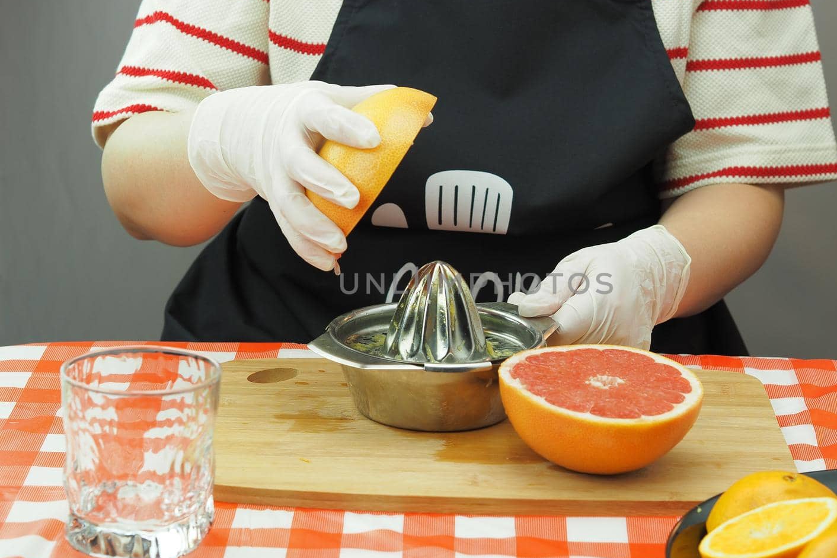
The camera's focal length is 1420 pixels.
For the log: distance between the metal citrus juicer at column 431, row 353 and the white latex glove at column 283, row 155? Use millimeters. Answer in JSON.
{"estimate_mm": 143}

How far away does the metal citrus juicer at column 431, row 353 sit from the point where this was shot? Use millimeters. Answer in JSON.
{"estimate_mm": 828}

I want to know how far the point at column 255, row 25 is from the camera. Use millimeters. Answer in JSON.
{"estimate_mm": 1054}

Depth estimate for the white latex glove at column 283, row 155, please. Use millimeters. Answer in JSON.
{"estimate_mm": 825}

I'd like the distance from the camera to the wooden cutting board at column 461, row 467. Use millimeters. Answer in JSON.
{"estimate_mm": 738}

